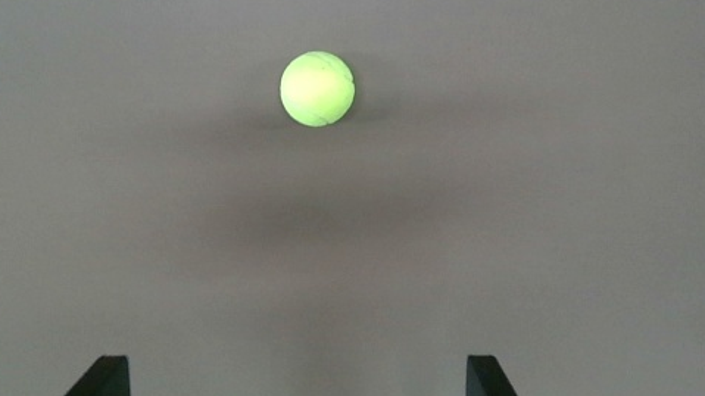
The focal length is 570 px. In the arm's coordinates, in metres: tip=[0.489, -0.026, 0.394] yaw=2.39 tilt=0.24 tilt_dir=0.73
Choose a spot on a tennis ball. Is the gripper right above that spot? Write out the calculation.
Tennis ball: at (317, 87)
Going straight down, the gripper lands at: (330, 95)
Offset right in the image ≈ -0.010 m
Offset up in the image ≈ 0.007 m
Image right, in the arm's axes = (cos(yaw), sin(yaw)) = (cos(2.39), sin(2.39)) = (-0.731, 0.683)
Image up, in the arm's axes = (-sin(yaw), cos(yaw)) = (-0.683, -0.731)
Move = offset right × image right + offset up × image up = -0.010 × (-0.731, 0.683) + 0.007 × (-0.683, -0.731) = (0.003, -0.012) m
Goal = tip + move = (0.489, -0.026) + (0.003, -0.012) = (0.492, -0.038) m
Distance to move = √(0.003² + (-0.012)²) = 0.012 m
Lined up (within 0.02 m)? 0.012 < 0.02, so yes
